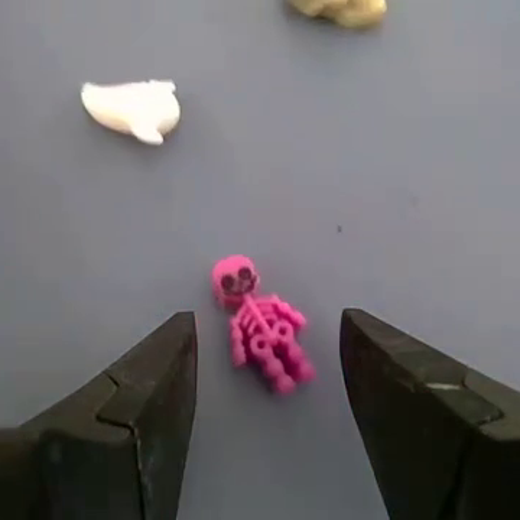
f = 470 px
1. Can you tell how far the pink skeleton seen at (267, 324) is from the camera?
12 cm or so.
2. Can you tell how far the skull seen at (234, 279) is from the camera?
12 cm or so.
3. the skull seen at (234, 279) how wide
About 1 cm.
